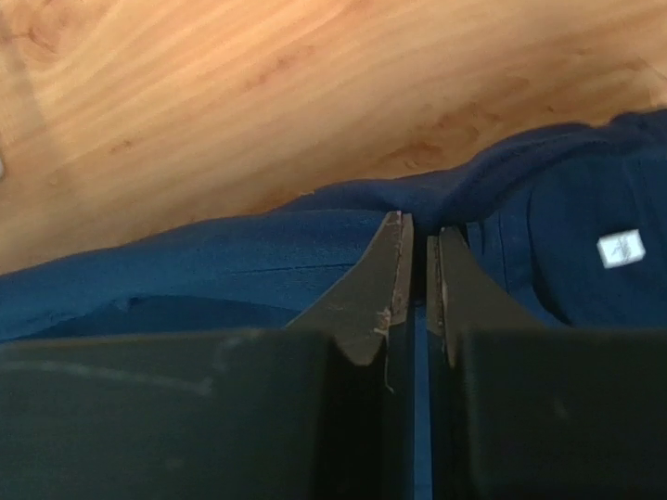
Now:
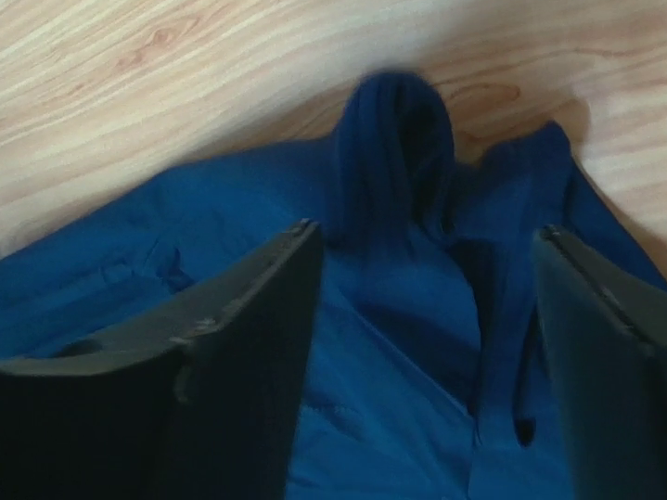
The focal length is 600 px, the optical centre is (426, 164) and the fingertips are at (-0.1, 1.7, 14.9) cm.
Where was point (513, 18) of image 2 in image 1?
[523, 34]
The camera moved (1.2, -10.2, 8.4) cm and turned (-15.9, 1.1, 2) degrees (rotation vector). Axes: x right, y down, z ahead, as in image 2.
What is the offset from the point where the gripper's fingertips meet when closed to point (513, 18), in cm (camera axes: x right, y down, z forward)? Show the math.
Same point in image 1: (523, 34)
Lens distortion: small
Without the rotation = (523, 34) rotated by (15.9, -1.1, -2) degrees = (513, -160)
Disparity in y = -160 − 18 = -178 px
Pixels from centre = -160 − 164 = -324 px
Depth = (focal length × move down − pixels from centre × move ahead) ÷ disparity = (600 × (-10.2) − (-324) × 8.4) ÷ (-178) = (-6120 − (-2721.6)) ÷ (-178) = -3398.4 ÷ (-178) = 19.1 cm
Right of the camera = (x − centre x) × depth ÷ focal length = (513 − 426) × 19.1 ÷ 600 = 2.8 cm
Down from the camera = (y − centre y) × depth ÷ focal length = (18 − 164) × 19.1 ÷ 600 = -4.6 cm
Offset = (right, down, depth) − fingertips = (2.8, -4.6, 19.1) − (-0.1, 1.7, 14.9) = (2.9, -6.3, 4.2) cm
If I closed now, would that point be between the fingertips? no
